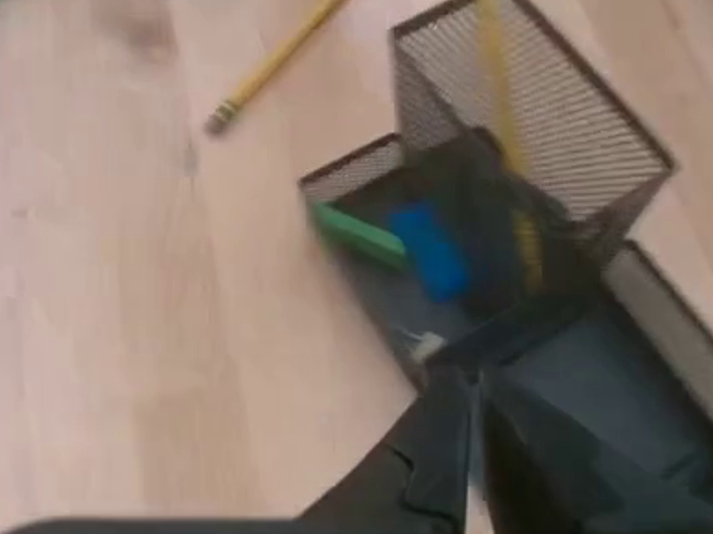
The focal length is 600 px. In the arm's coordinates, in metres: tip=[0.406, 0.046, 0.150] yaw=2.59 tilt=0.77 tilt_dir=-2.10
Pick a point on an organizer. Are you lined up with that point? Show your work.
Organizer: at (502, 100)
Where the gripper would land, going straight down: (450, 491)
Offset right in the image ≈ 0.019 m
Offset up in the image ≈ 0.136 m
Image right, in the arm's axes = (cos(yaw), sin(yaw)) = (cos(2.59), sin(2.59)) = (-0.852, 0.524)
Image up, in the arm's axes = (-sin(yaw), cos(yaw)) = (-0.524, -0.852)
Move = offset right · image right + offset up · image up = 0.019 · (-0.852, 0.524) + 0.136 · (-0.524, -0.852) = (-0.087, -0.106) m
Target = tip + move = (0.406, 0.046) + (-0.087, -0.106) = (0.319, -0.060) m
Distance to move = √((-0.087)² + (-0.106)²) = 0.137 m
Lined up (within 0.02 m)? 0.137 ≥ 0.02, so no
